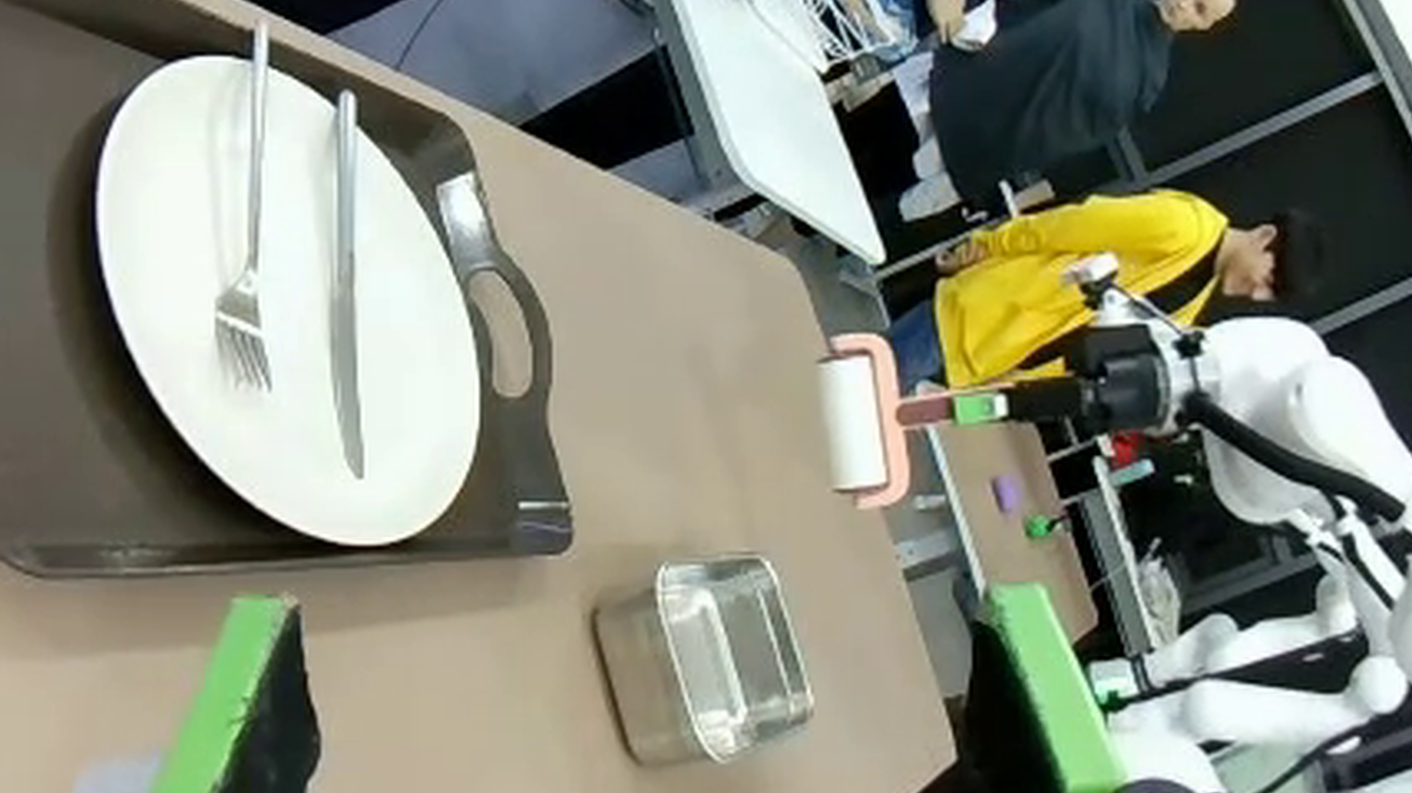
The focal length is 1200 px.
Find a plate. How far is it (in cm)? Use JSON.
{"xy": [176, 140], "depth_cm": 52.9}
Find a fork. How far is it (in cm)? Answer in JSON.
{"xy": [243, 351], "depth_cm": 52.5}
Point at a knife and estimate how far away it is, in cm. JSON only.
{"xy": [345, 107], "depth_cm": 64.1}
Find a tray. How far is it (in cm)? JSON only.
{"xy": [81, 487], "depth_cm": 43.3}
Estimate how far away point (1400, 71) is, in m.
3.268
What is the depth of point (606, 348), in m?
0.869
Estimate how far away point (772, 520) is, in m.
1.002
